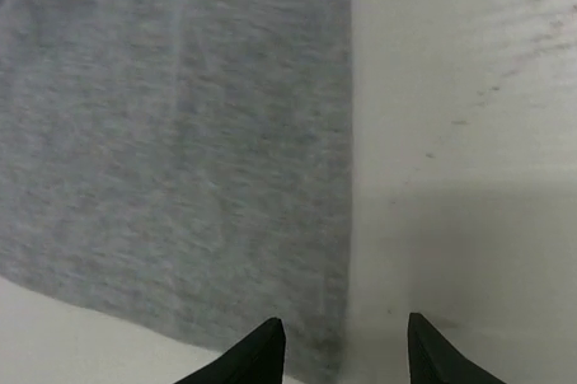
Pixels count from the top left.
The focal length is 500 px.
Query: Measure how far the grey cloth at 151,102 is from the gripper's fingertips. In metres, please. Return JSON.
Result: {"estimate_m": 0.102}
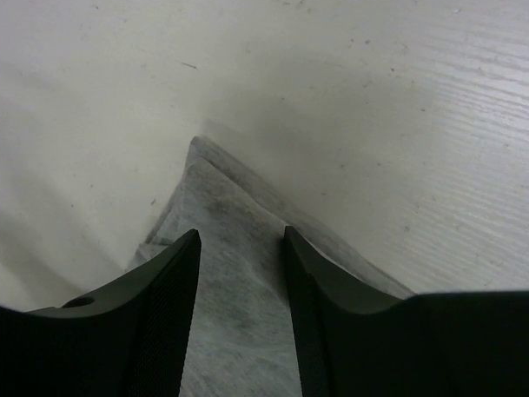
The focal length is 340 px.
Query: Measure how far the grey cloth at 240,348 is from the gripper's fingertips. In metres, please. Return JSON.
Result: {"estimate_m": 0.079}
